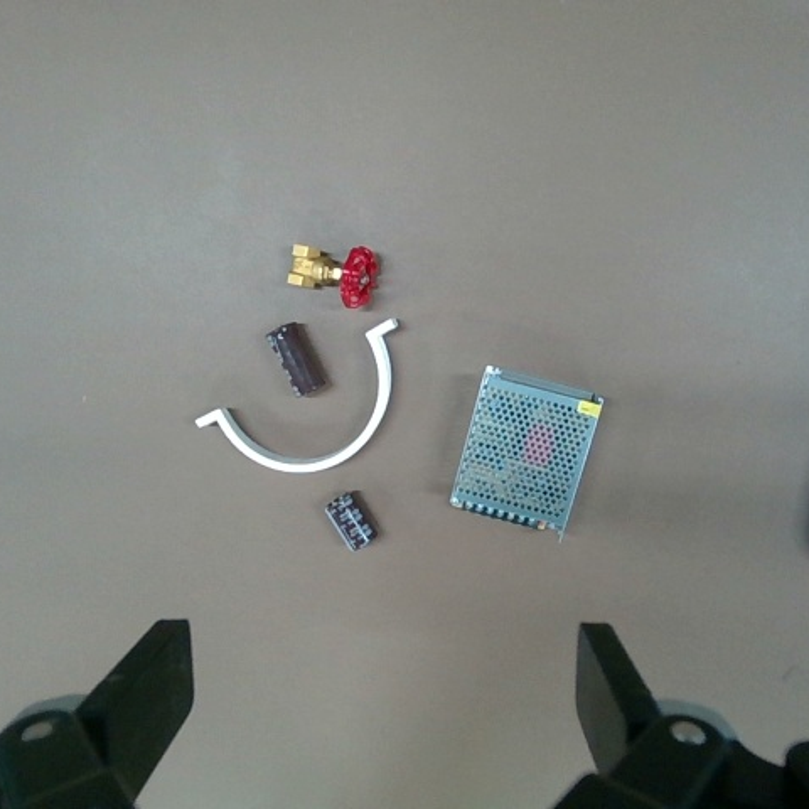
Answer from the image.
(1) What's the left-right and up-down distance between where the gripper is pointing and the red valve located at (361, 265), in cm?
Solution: Left 4.2 cm and up 14.8 cm.
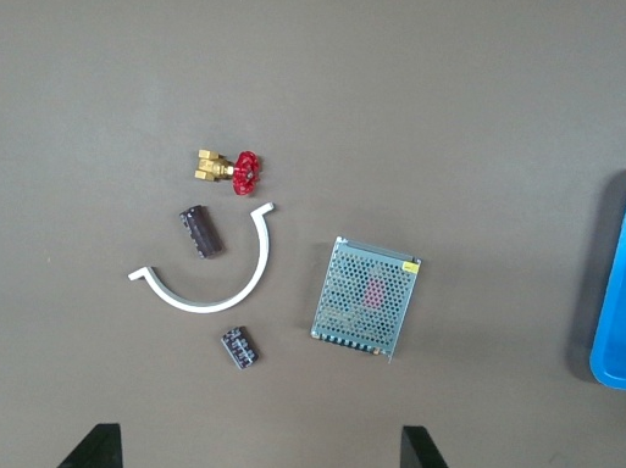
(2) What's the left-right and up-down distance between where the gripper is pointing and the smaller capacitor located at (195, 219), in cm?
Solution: Left 10.4 cm and up 9.0 cm.
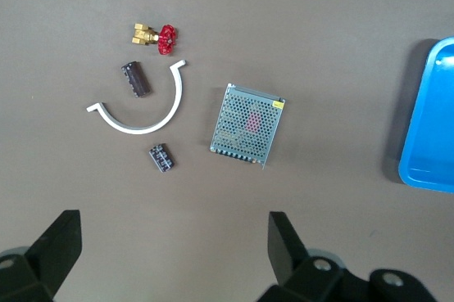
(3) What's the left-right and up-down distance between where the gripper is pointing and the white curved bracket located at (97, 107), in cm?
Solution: Left 16.5 cm and up 2.9 cm.
